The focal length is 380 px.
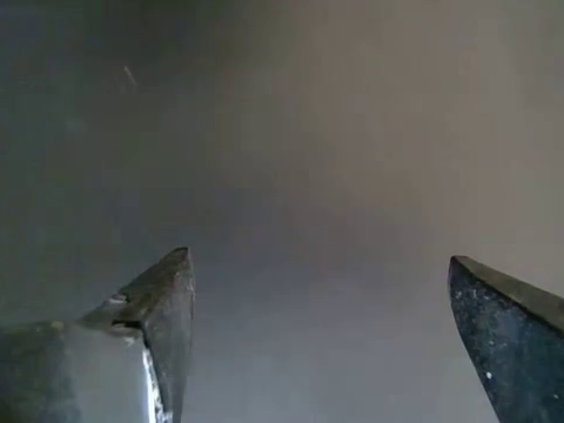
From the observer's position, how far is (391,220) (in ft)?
0.476

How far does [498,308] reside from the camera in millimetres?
79

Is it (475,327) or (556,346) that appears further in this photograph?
(475,327)

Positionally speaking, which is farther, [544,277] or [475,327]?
[544,277]

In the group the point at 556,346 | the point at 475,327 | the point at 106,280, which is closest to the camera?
the point at 556,346

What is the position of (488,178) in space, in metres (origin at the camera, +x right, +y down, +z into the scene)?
(0.083, -0.013, 0.147)

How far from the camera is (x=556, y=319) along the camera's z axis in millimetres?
65

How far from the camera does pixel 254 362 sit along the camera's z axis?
14.3 centimetres

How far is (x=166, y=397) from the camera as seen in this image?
0.244 feet

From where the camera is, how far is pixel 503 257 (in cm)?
14.8

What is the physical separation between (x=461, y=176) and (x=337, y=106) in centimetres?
5.6

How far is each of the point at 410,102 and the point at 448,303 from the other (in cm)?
8.1

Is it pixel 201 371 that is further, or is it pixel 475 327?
pixel 201 371

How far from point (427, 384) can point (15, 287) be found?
0.156m

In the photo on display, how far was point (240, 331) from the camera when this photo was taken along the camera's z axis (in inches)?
5.62

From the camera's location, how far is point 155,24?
138 mm

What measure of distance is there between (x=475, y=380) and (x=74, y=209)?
0.167 meters

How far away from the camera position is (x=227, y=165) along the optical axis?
0.141m

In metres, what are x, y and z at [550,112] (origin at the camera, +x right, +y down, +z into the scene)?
(0.110, -0.041, 0.148)

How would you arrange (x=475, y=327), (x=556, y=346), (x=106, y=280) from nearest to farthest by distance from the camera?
(x=556, y=346) < (x=475, y=327) < (x=106, y=280)

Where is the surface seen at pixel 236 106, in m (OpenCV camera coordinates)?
(-0.016, -0.038, 0.140)

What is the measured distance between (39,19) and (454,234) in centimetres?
16.9

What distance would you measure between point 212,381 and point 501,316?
105 mm
